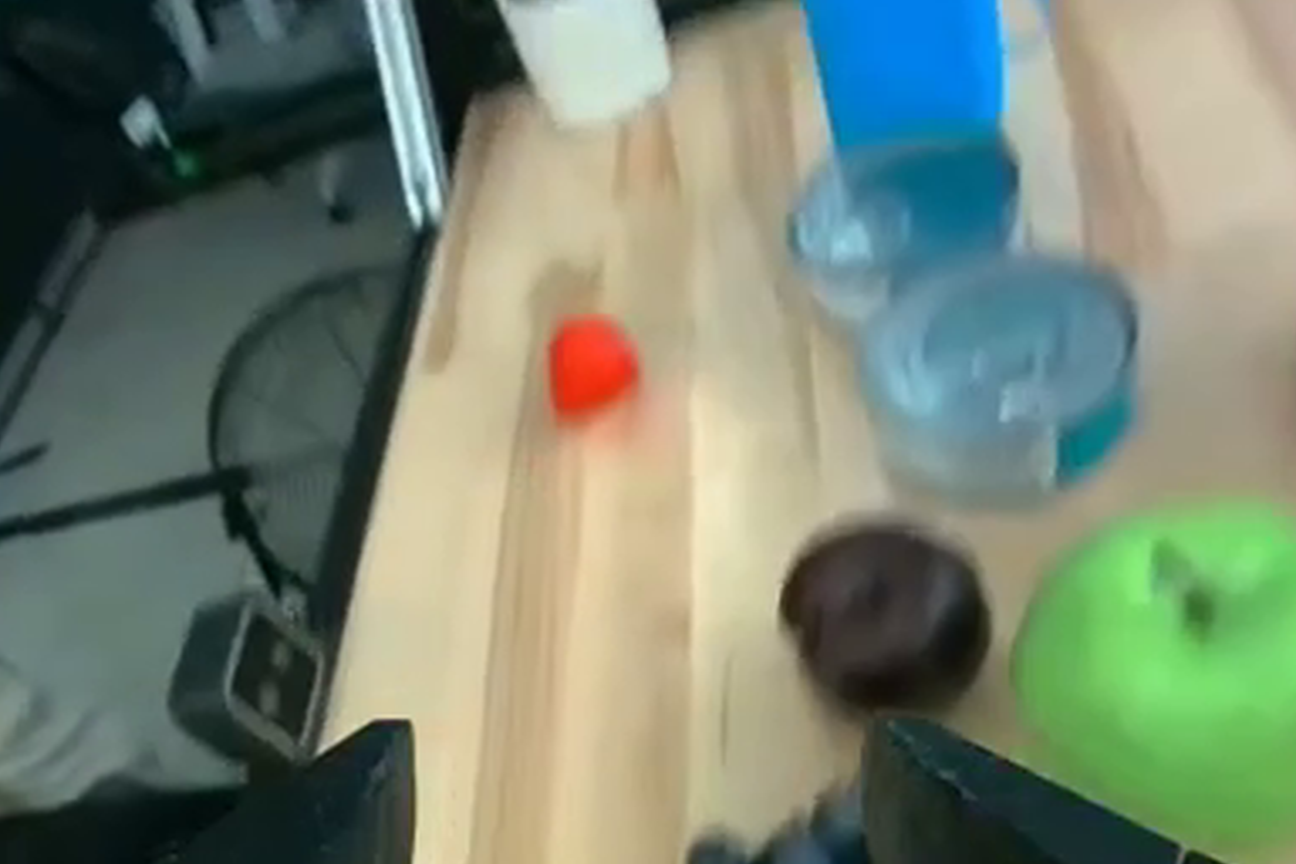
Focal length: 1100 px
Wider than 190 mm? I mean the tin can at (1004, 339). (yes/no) no
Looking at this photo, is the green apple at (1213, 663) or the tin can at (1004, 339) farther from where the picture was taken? the tin can
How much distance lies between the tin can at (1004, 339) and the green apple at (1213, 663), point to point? 6.3 in
